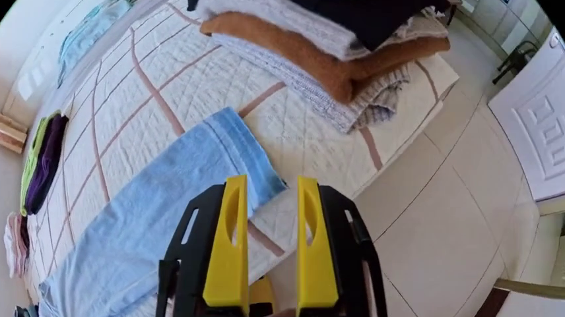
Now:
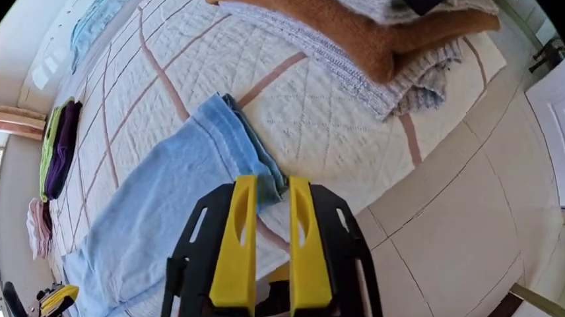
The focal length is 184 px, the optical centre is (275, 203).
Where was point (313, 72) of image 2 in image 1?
[291, 98]
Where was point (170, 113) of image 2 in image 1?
[166, 129]
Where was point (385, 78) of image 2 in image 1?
[346, 99]
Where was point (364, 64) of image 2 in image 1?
[330, 90]
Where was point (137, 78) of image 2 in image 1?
[130, 96]
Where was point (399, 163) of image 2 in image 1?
[363, 167]
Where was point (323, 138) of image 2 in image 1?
[300, 148]
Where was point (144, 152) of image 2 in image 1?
[138, 164]
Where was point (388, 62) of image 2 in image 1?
[348, 88]
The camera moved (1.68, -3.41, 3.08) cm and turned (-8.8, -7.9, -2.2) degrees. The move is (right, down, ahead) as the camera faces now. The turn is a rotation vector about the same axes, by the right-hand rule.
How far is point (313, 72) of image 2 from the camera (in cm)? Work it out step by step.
Match in image 1: (291, 98)
Lens distortion: too large to triangulate
Depth ≈ 16.8 cm
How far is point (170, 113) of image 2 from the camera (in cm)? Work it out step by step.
Match in image 1: (166, 129)
Lens distortion: too large to triangulate
Depth ≈ 22.9 cm
